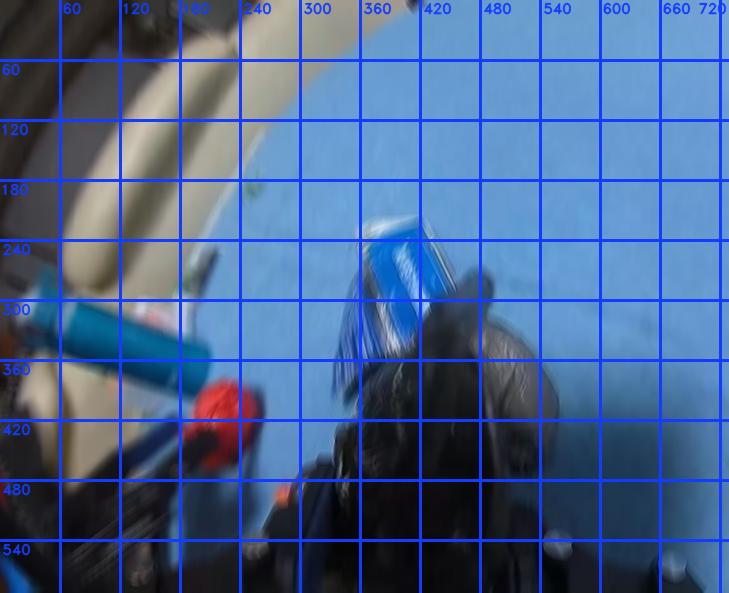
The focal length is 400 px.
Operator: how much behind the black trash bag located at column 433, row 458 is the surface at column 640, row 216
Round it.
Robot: 2 inches
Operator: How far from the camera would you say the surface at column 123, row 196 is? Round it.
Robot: 22 inches
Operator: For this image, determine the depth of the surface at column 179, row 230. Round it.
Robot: 25 inches
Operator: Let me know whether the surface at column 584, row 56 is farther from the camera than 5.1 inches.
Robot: yes
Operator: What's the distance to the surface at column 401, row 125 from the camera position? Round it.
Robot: 12 inches
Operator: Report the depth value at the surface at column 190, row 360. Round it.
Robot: 14 inches
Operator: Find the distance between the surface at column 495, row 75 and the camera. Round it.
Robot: 10 inches
